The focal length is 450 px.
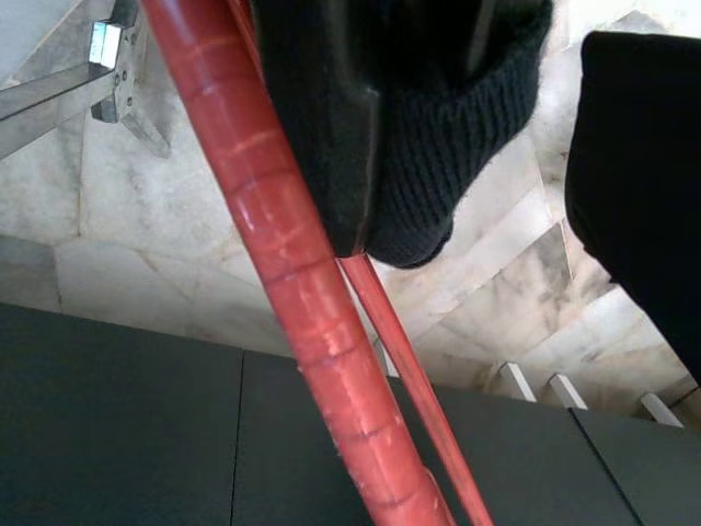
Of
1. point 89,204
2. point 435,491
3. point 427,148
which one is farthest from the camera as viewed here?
point 89,204

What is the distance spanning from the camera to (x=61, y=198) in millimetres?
838

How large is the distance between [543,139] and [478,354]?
0.485m

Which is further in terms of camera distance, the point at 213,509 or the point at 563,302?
the point at 563,302

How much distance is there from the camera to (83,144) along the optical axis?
2.575 ft

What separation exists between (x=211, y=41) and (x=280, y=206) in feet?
0.090

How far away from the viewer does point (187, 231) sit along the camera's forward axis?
85.7cm

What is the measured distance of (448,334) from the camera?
0.983m

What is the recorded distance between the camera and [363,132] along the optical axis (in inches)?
2.19

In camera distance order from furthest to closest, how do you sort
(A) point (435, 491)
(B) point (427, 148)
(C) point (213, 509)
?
(C) point (213, 509), (A) point (435, 491), (B) point (427, 148)

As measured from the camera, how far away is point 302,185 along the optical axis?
0.066 metres

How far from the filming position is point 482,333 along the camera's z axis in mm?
995

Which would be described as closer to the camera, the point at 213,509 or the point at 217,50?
the point at 217,50

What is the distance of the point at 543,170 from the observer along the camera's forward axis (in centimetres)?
87.6

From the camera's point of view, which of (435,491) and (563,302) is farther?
(563,302)

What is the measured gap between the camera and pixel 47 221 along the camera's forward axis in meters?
0.856

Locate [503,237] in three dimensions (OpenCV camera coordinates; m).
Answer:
(0.317, -0.040, 0.911)

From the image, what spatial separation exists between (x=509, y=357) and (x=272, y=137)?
3.526 ft

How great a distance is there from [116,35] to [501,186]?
68.9cm

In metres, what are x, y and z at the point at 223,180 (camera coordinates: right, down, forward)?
(-0.019, -0.012, 0.068)

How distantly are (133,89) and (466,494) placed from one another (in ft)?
2.540

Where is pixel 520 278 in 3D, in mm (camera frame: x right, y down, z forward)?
(368, 48, 949)
